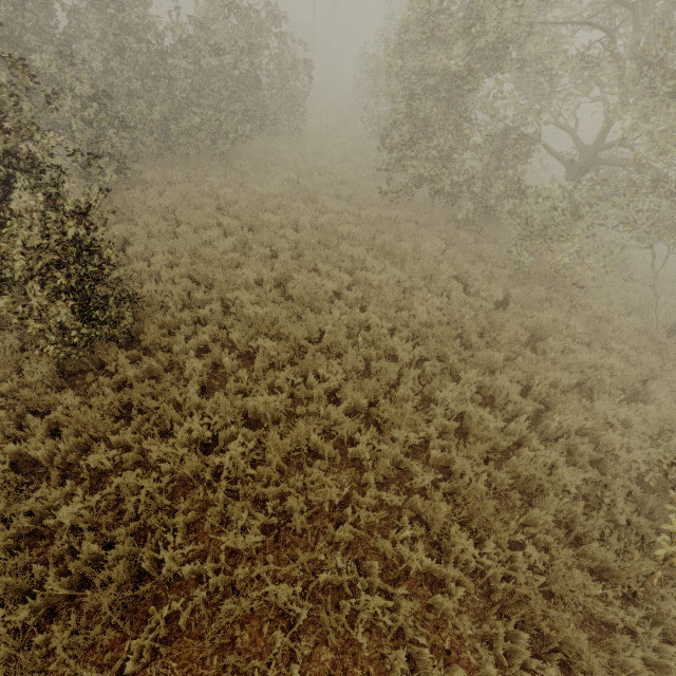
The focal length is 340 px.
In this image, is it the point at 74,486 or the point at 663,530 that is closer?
the point at 74,486

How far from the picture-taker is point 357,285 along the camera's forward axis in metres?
8.36

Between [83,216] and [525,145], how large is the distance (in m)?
10.5

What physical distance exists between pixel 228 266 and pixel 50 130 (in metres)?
3.87

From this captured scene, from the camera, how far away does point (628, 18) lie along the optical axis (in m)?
9.70

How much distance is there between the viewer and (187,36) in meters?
11.3

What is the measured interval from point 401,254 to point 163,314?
6.10 meters

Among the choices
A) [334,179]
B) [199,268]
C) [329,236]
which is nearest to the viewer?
[199,268]

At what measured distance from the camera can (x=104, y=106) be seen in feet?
28.4

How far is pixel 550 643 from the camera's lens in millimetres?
3836

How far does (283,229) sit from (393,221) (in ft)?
12.5

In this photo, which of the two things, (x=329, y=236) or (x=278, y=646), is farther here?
(x=329, y=236)

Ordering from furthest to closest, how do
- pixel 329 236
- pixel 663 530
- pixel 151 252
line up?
pixel 329 236
pixel 151 252
pixel 663 530

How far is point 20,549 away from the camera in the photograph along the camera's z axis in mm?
4051

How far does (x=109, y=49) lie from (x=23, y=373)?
1141cm

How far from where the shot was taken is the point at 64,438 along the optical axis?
184 inches

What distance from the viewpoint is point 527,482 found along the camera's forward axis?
201 inches

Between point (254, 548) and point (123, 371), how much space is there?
142 inches

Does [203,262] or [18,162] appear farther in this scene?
[203,262]

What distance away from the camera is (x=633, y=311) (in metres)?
9.04

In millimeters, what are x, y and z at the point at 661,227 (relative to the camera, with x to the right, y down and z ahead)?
(6693, -2282, 6988)

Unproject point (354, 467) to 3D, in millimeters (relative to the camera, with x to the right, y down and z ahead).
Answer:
(255, 2014, 5262)

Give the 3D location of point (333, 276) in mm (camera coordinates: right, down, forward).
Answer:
(-121, -1567, 8570)
